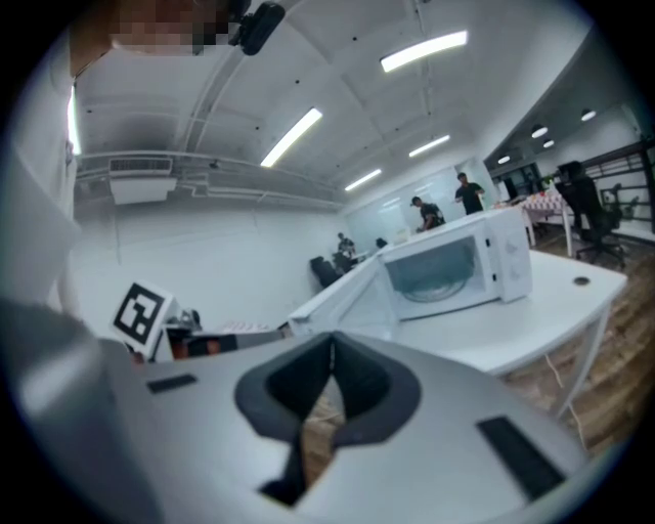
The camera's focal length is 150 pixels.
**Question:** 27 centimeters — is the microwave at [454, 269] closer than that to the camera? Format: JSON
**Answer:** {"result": false}

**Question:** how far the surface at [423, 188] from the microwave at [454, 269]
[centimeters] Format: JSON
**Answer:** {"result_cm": 520.0}

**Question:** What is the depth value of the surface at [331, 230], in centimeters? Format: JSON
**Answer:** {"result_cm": 541.1}

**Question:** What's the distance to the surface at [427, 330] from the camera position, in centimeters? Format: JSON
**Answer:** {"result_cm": 38.7}

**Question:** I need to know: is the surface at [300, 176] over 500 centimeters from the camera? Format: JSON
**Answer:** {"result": false}

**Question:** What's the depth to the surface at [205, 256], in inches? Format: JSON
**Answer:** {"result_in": 90.2}

